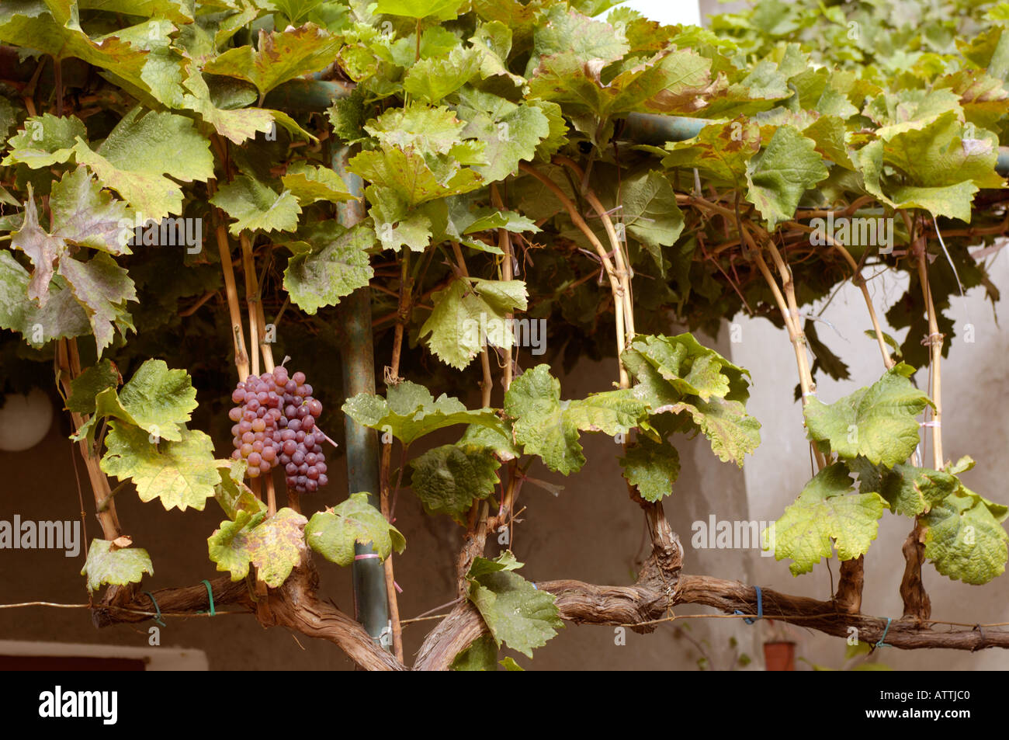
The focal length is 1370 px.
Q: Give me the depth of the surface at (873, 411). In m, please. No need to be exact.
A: Approximately 1.9 metres.
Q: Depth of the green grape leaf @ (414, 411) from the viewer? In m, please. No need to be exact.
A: Approximately 1.8 metres.
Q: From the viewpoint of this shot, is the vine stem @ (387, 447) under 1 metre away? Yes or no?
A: No.
